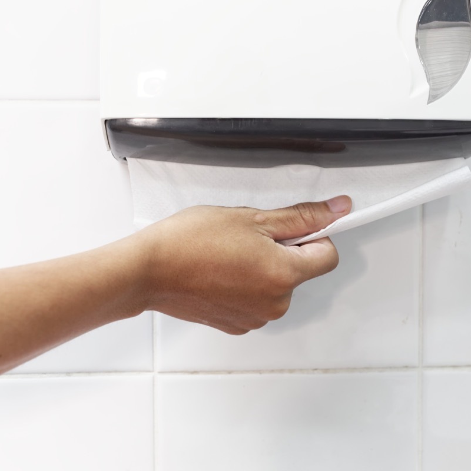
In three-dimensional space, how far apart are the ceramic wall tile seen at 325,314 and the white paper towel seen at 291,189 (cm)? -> 12.2 cm.
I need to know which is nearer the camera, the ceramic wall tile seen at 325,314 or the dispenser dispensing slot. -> The dispenser dispensing slot.
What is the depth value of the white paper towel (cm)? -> 49.0 cm.
